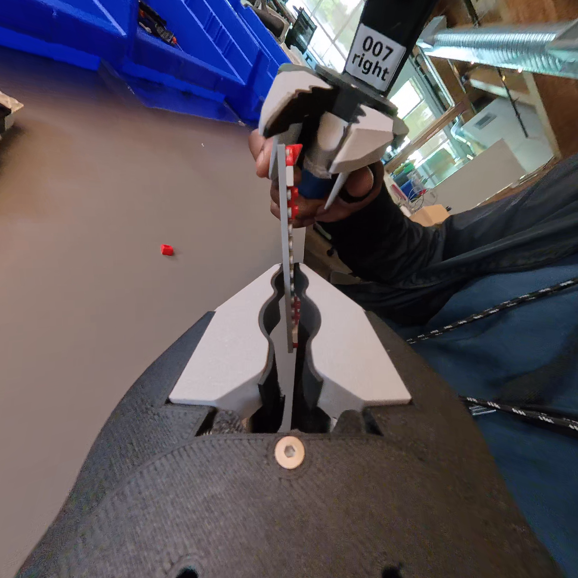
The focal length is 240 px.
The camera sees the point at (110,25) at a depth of 22.7 cm.
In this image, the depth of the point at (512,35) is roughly 295.0 cm.
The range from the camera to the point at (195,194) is 26.9 cm.
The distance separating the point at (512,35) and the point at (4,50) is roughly 496.8 cm.
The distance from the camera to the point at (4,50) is 19.9 cm.
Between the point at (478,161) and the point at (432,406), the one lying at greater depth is the point at (478,161).
